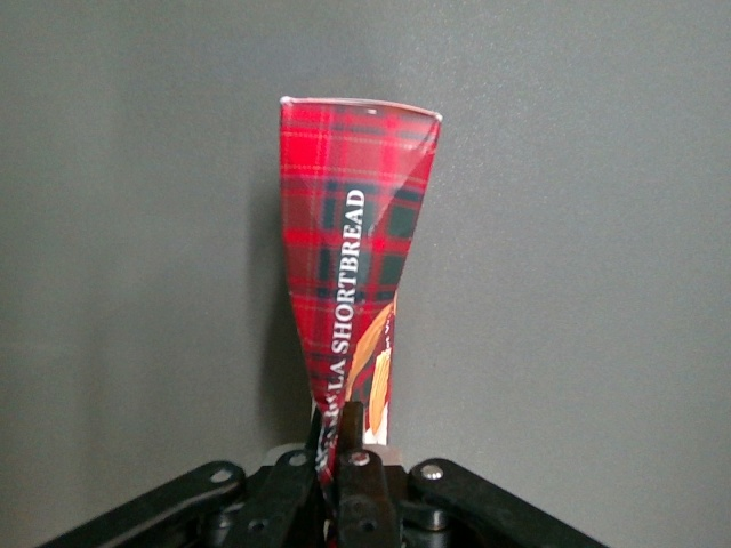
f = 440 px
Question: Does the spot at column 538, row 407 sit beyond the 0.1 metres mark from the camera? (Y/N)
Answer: Y

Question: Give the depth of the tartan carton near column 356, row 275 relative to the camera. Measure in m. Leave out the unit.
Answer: 0.117

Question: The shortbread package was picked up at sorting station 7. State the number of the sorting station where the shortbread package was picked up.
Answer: The shortbread package was picked up at sorting station 7.

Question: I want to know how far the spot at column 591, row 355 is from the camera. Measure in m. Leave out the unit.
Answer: 0.232

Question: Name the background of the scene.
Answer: A plain grey surface

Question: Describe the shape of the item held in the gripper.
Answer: It is tall and flared, wide at the top and pinched narrow towards the bottom.

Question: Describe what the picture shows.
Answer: A black gripper holds a crumpled red tartan shortbread package upright in front of a plain grey background.

